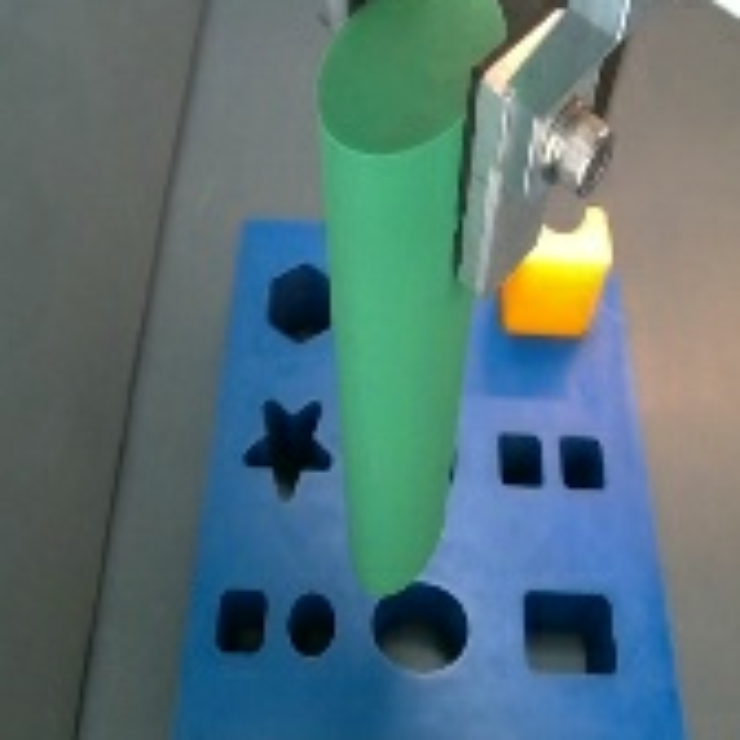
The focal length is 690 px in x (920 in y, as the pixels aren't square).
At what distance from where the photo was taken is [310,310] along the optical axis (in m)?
0.441

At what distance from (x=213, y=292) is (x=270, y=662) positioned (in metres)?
0.210

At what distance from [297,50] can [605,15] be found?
1.655 ft

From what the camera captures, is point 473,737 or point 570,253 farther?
point 570,253

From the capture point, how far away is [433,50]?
0.128 m

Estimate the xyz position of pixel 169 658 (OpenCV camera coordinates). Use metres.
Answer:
(-0.106, 0.115, 0.373)

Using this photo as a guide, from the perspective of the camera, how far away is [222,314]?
1.512 feet

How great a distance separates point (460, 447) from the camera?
367 millimetres

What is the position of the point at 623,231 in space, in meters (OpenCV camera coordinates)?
(0.184, -0.076, 0.494)

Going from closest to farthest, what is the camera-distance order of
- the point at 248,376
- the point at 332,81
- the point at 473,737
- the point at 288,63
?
the point at 332,81 → the point at 473,737 → the point at 248,376 → the point at 288,63

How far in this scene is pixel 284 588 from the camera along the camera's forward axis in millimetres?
338

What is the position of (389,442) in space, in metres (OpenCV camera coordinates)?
(0.005, 0.014, 0.177)

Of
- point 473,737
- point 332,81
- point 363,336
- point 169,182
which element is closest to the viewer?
point 332,81

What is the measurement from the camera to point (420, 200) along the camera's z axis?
122 mm

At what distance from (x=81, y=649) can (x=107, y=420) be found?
0.099 metres

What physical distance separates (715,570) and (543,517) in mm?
120

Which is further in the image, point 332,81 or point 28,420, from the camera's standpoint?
point 28,420

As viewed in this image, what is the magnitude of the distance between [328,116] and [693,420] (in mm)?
381

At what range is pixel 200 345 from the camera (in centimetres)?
45.1

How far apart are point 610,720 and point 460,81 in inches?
10.45

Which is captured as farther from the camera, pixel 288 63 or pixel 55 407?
pixel 288 63

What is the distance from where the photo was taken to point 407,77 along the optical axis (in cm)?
12.5

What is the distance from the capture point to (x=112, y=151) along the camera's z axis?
18.30 inches
